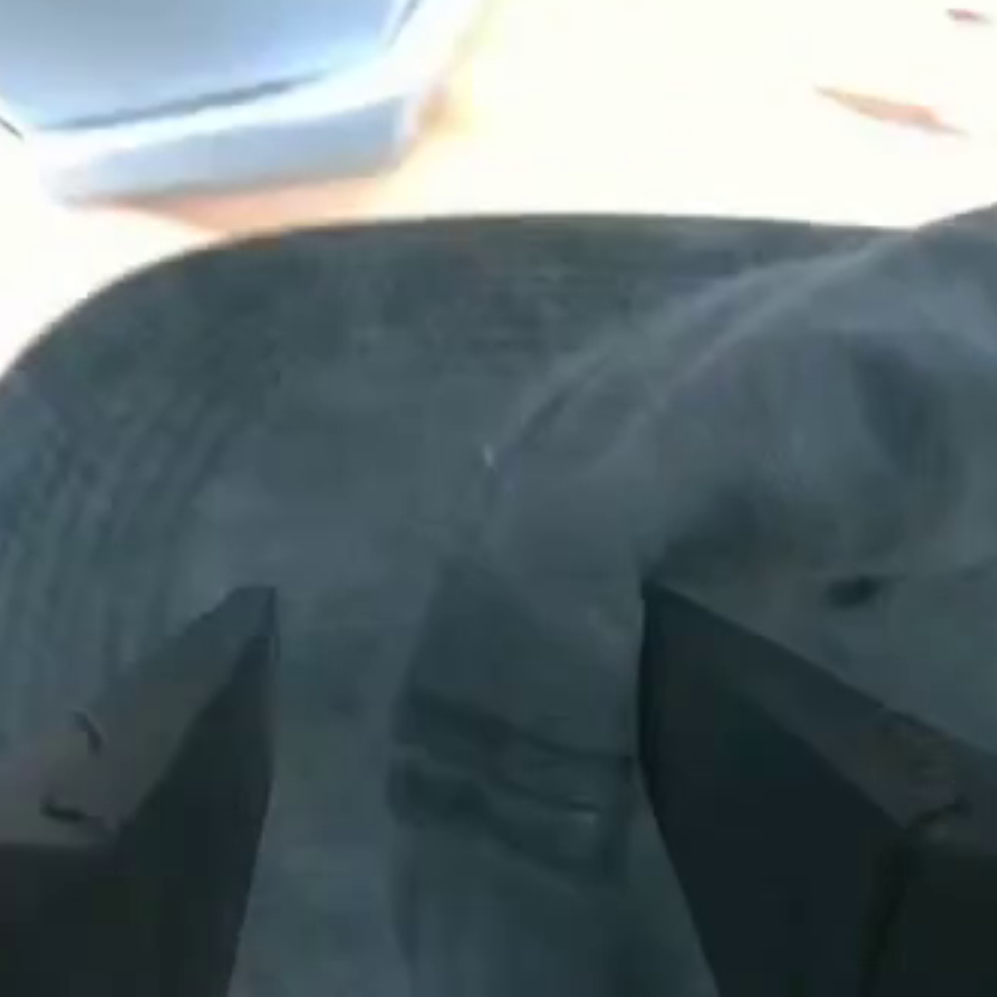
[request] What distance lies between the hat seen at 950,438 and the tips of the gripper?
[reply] around 0.073 m
